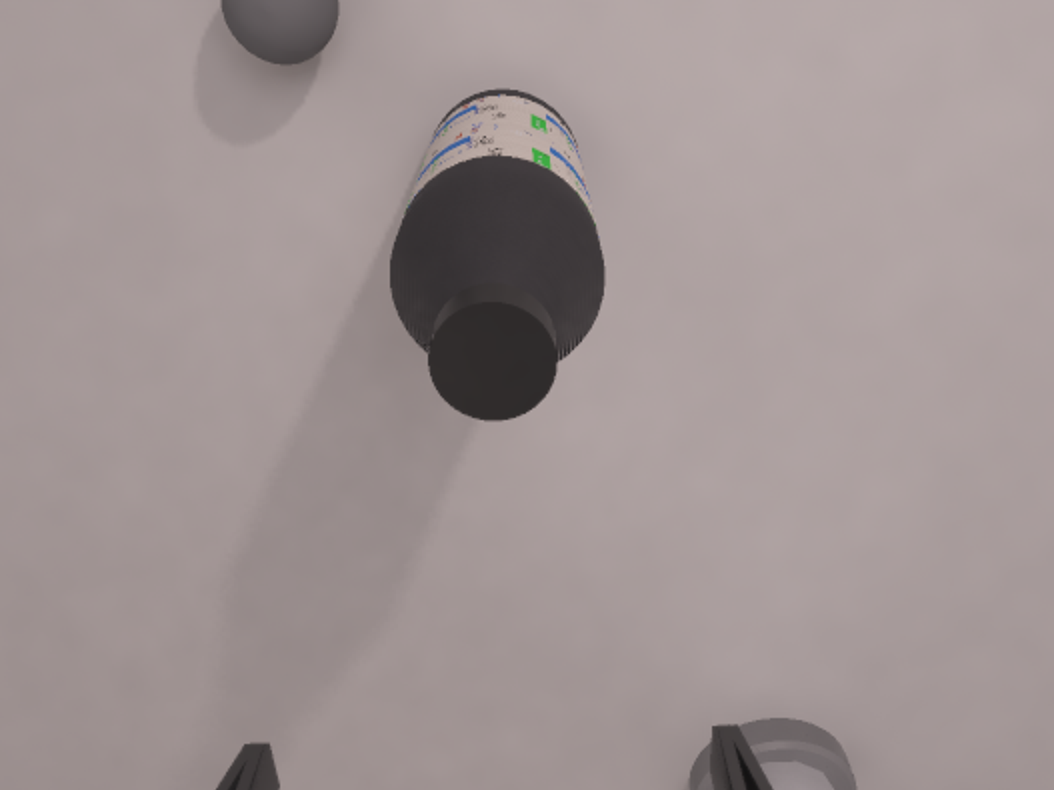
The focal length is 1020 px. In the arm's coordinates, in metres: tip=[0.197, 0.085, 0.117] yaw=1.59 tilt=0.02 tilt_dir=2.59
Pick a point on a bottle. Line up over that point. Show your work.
Bottle: pixel (499, 255)
Going straight down, the gripper lands at: (504, 397)
Gap right in the picture ≈ 0.000 m
Gap up in the picture ≈ 0.026 m
Picture right, in the arm's axes = (cos(yaw), sin(yaw)) = (cos(1.59), sin(1.59)) = (-0.019, 1.000)
Picture up, in the arm's axes = (-sin(yaw), cos(yaw)) = (-1.000, -0.019)
Move = gap right × picture right + gap up × picture up = 0.000 × (-0.019, 1.000) + 0.026 × (-1.000, -0.019) = (-0.026, 0.000) m
Goal = tip + move = (0.197, 0.085) + (-0.026, 0.000) = (0.171, 0.085) m
Distance to move = √((-0.026)² + 0.000²) = 0.026 m
Already lined up (within 0.02 m)? 0.026 ≥ 0.02, so no
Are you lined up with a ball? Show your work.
Ball: pixel (283, 27)
Going straight down, the gripper lands at: (504, 397)
Gap right in the picture ≈ -0.072 m
Gap up in the picture ≈ 0.068 m
Picture right, in the arm's axes = (cos(yaw), sin(yaw)) = (cos(1.59), sin(1.59)) = (-0.019, 1.000)
Picture up, in the arm's axes = (-sin(yaw), cos(yaw)) = (-1.000, -0.019)
Move = gap right × picture right + gap up × picture up = -0.072 × (-0.019, 1.000) + 0.068 × (-1.000, -0.019) = (-0.067, -0.073) m
Goal = tip + move = (0.197, 0.085) + (-0.067, -0.073) = (0.130, 0.012) m
Distance to move = √((-0.067)² + (-0.073)²) = 0.099 m
Lined up (within 0.02 m)? 0.099 ≥ 0.02, so no
